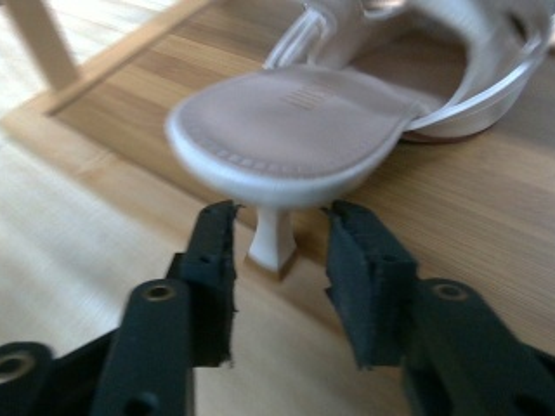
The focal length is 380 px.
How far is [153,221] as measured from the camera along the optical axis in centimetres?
16.0

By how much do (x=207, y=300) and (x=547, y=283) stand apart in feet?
0.421

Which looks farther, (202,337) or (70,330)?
(70,330)

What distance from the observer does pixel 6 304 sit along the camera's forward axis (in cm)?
14.3

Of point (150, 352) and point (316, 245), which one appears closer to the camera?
point (150, 352)

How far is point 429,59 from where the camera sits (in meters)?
0.222

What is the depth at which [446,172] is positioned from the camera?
0.565ft

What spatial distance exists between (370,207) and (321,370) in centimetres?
6.9

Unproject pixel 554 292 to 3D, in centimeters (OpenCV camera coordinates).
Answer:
(9.7, 2.9, 13.8)

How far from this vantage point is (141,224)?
0.165 metres

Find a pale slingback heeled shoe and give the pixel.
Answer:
(300, 122)

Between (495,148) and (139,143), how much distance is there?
17.1 cm

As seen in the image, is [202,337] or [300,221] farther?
[300,221]

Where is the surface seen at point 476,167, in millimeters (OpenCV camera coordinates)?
(88, -18, 174)

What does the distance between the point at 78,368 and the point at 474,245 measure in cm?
14.1

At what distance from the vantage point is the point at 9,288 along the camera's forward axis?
148mm

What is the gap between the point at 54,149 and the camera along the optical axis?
0.183 metres

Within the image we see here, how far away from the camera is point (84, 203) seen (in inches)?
6.82
